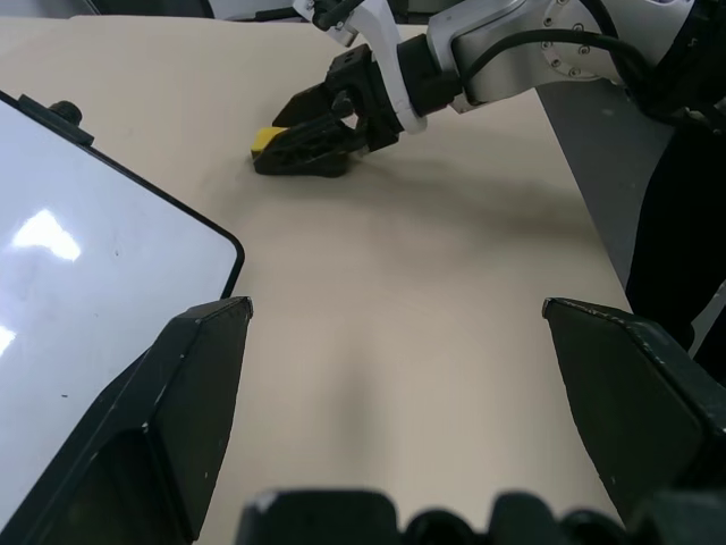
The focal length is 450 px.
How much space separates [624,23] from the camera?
0.746 feet

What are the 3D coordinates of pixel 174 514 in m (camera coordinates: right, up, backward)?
(-0.028, -0.036, -0.066)

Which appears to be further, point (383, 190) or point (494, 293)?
point (383, 190)

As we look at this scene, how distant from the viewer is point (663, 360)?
6.6cm

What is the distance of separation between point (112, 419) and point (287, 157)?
0.28m

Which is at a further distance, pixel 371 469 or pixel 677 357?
pixel 371 469

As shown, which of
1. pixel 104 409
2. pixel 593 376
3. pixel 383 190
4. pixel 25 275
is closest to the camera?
pixel 104 409

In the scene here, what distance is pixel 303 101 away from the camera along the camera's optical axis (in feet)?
1.04

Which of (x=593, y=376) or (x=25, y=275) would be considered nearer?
(x=593, y=376)

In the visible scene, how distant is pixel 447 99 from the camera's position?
0.912ft

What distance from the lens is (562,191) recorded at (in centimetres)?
33.9

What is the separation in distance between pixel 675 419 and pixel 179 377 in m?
0.07

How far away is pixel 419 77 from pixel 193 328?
0.800ft

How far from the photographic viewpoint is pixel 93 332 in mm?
163

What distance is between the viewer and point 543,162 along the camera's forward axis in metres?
0.36

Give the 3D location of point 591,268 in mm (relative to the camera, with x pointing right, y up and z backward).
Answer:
(147, 4, -286)

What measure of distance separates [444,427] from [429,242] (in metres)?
0.12

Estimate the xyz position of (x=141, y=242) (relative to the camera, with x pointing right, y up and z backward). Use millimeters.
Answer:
(-96, 14, -193)

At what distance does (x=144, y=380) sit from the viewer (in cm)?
6.3

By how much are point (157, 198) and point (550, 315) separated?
7.14 inches

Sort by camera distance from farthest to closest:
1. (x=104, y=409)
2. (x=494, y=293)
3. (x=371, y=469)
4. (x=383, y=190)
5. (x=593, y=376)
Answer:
(x=383, y=190) → (x=494, y=293) → (x=371, y=469) → (x=593, y=376) → (x=104, y=409)

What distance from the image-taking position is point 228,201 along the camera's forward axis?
1.014ft

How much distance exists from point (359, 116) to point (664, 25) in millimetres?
171
